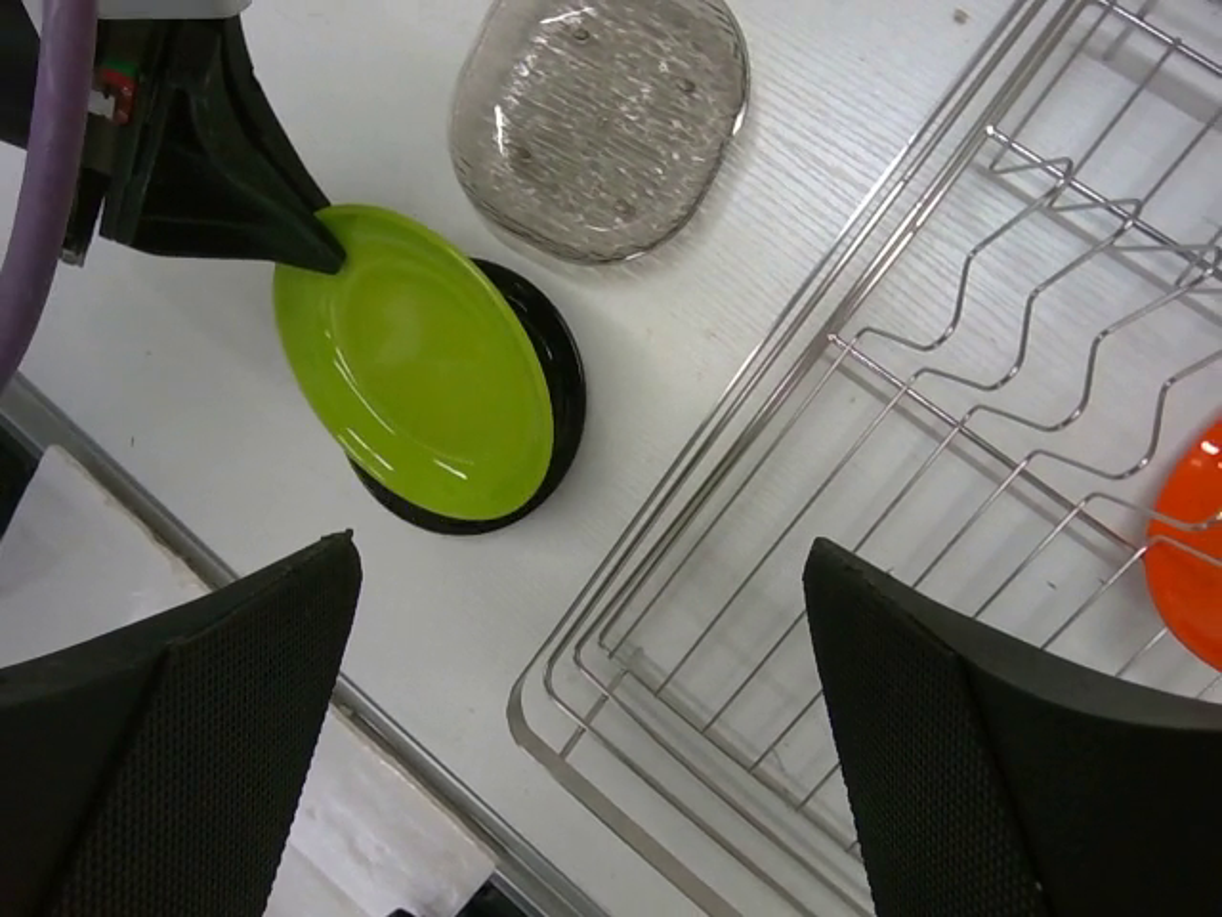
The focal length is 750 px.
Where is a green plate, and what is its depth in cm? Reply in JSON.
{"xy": [413, 362], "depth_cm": 35.0}
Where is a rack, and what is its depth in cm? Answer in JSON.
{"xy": [982, 486], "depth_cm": 35.5}
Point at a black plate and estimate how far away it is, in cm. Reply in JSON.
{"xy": [545, 325], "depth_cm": 38.9}
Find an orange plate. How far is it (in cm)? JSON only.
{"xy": [1186, 583], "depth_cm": 31.7}
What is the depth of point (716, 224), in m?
0.38
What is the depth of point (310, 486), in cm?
45.7
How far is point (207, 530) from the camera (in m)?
0.48
